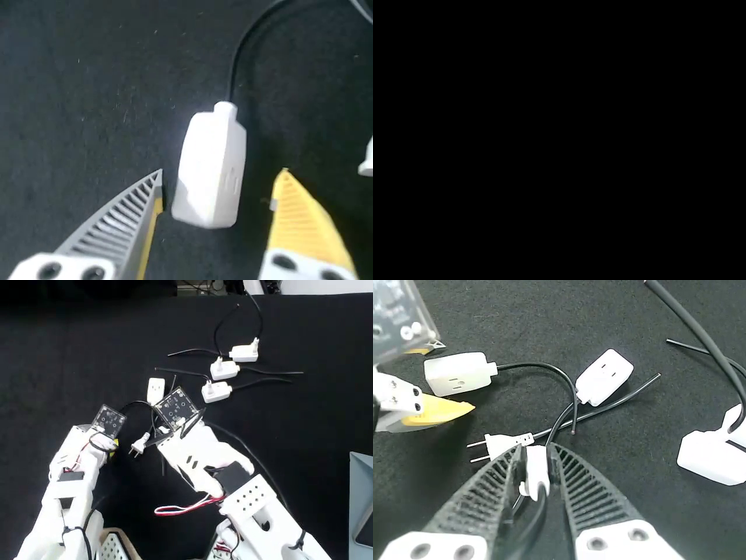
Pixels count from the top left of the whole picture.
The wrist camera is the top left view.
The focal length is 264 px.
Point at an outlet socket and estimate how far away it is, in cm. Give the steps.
Location: (210, 157)
Endpoints: (201, 227), (220, 101)
Size in pixels = √((220 - 201)² + (227 - 101)²) = 127 px
Actual size ≈ 5.7 cm
Depth = focal length × actual size / size in pixels = 264 × 5.7 / 127 = 11.8 cm
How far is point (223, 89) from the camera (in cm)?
15.3
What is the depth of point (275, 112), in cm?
13.7
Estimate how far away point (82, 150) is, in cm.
19.2
